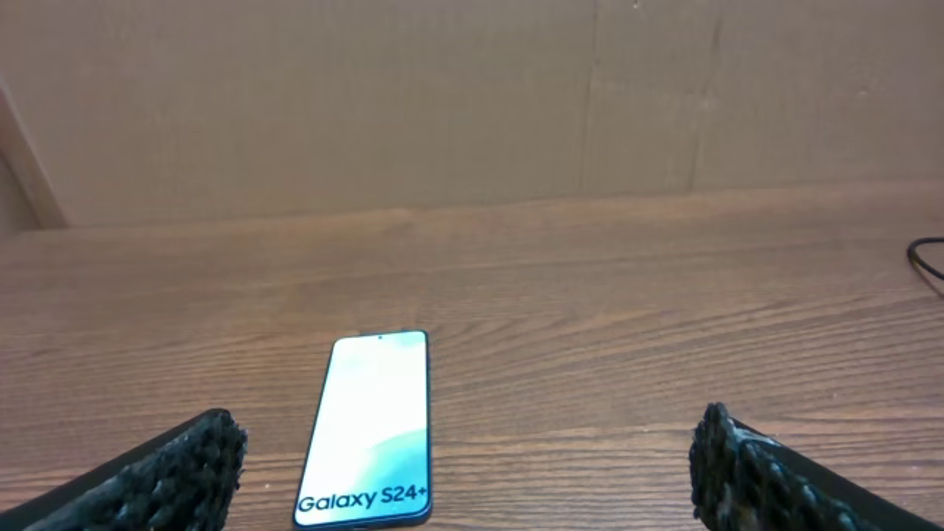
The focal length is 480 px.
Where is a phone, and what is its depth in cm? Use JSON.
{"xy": [365, 487], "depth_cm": 26.8}
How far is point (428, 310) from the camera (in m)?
0.43
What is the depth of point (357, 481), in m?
0.27
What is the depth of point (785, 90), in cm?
57.8
